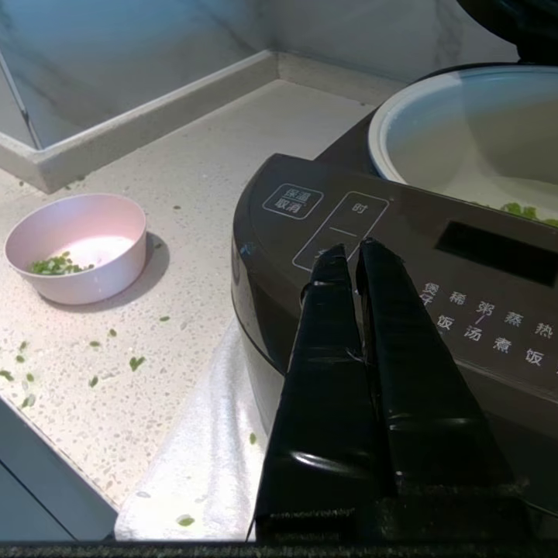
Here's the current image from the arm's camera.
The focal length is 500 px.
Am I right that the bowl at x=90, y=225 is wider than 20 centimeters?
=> Nope
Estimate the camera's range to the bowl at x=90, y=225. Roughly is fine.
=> Around 49 centimeters.
